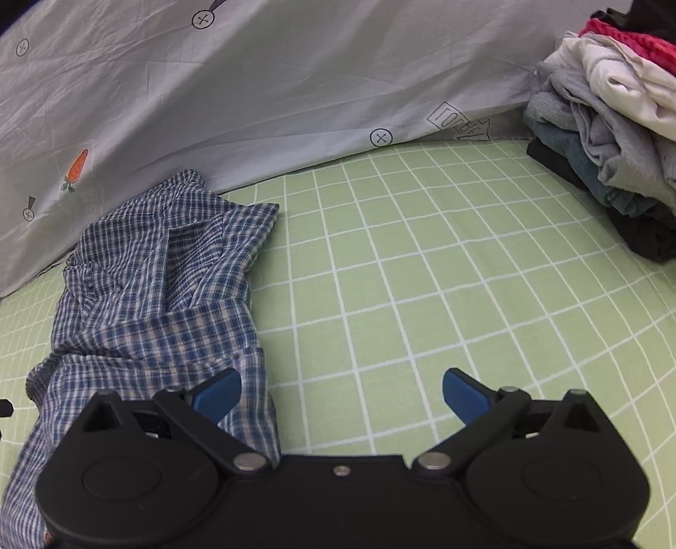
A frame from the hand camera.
Input: Which is farther out, the surface at <360, 303> or the surface at <369, 159>?
Output: the surface at <369, 159>
Input: How far is the surface at <369, 159> away from the surface at <385, 430> in cm?
Output: 32.5 cm
Input: is the surface at <577, 301> closer than 33 cm to the camera
Yes or no?
Output: yes
